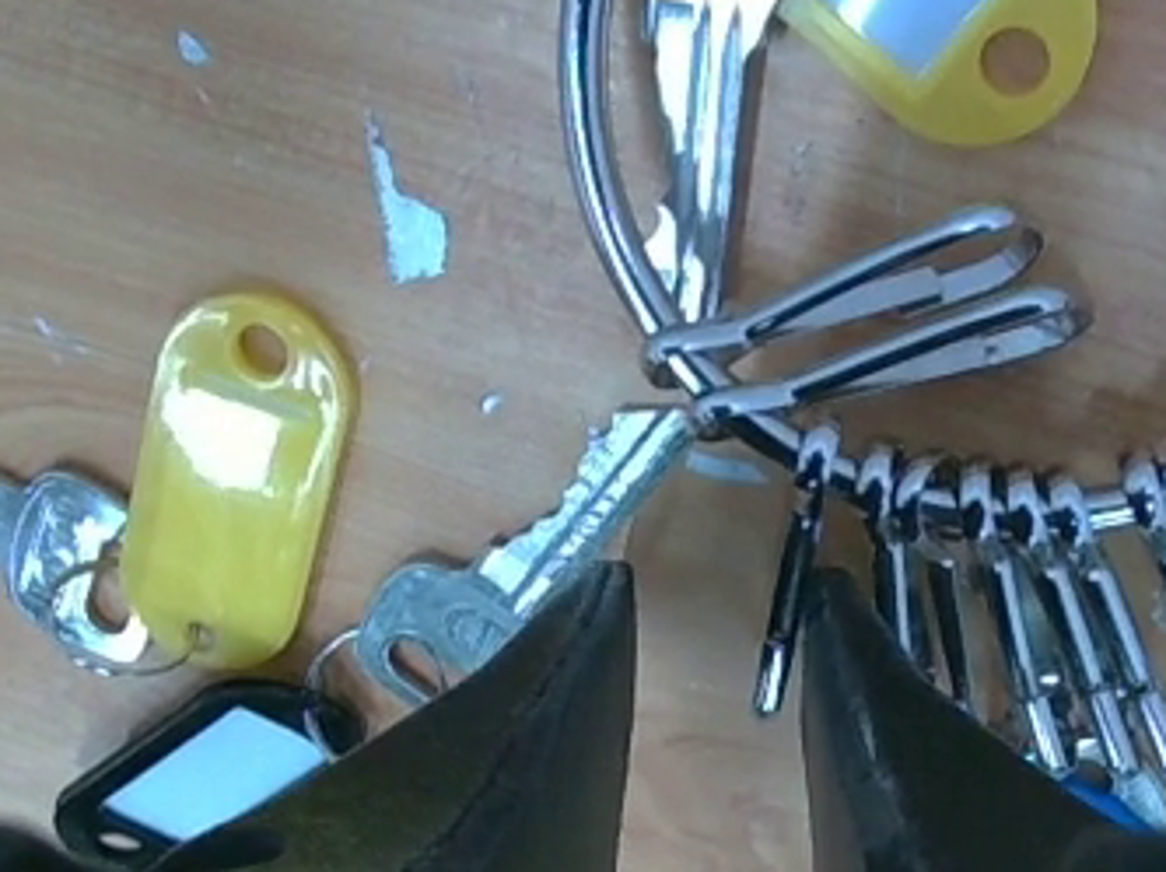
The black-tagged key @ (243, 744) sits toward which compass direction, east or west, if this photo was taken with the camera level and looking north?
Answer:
west
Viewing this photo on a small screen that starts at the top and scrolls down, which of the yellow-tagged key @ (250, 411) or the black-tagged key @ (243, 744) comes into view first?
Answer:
the yellow-tagged key
